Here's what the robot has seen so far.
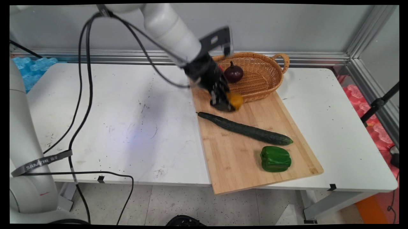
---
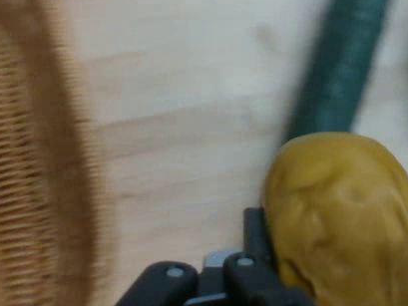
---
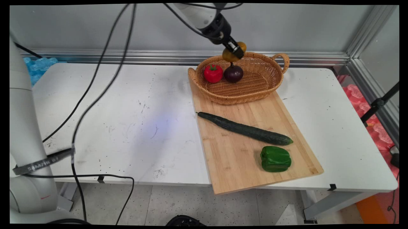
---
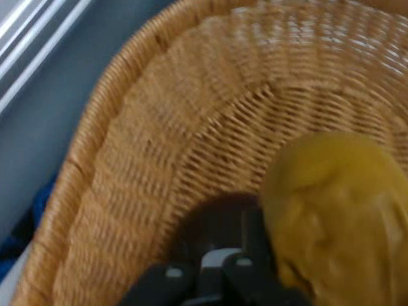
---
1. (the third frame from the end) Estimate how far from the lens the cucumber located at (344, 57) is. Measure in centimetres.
34.8 cm.
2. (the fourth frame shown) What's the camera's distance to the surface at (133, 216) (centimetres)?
37.5 cm.
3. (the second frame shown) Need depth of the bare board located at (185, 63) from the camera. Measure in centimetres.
38.8 cm.
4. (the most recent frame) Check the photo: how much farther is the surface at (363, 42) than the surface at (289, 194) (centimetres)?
24.7 cm.
